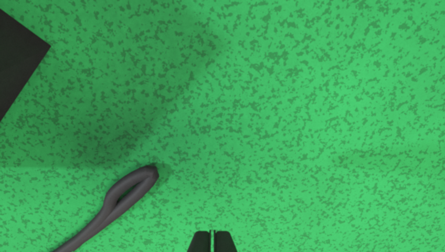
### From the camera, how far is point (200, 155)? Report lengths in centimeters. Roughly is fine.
14 centimeters, roughly.

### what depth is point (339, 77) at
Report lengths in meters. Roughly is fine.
0.12 meters.

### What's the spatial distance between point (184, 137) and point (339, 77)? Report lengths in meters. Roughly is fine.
0.07 meters

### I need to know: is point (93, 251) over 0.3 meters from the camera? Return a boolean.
False

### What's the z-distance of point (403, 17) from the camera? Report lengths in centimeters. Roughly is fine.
I'd estimate 11 centimeters.

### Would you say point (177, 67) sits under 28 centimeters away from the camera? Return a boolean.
True

